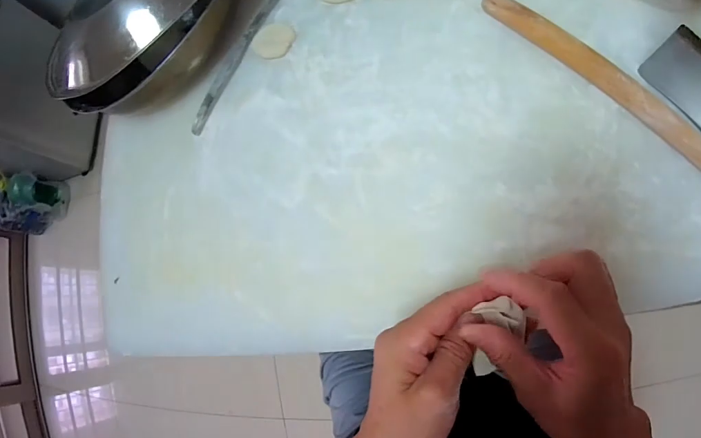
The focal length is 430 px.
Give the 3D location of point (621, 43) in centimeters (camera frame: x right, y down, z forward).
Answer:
(24.3, -17.2, 31.5)

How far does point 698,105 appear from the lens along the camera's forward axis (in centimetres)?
28.0

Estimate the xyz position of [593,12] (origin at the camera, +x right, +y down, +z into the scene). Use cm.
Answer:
(22.2, -20.8, 32.9)

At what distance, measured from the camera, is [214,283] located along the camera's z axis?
396 millimetres

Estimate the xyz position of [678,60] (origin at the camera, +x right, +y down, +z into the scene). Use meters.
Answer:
(0.299, -0.160, 0.294)

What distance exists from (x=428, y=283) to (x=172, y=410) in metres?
1.395

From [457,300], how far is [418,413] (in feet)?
0.255

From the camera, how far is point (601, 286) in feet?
0.708

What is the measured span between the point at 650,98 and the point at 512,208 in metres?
0.157

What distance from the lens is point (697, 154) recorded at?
0.266 meters

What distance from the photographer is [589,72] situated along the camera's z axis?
30.9 cm

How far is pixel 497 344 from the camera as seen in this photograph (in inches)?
9.32

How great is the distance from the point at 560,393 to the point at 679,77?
0.310 metres

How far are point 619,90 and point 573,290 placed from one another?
195mm

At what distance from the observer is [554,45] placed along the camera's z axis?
0.321 metres

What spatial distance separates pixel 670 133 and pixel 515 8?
0.586 ft

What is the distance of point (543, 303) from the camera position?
0.215 m

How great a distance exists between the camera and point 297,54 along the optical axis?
40.8 centimetres
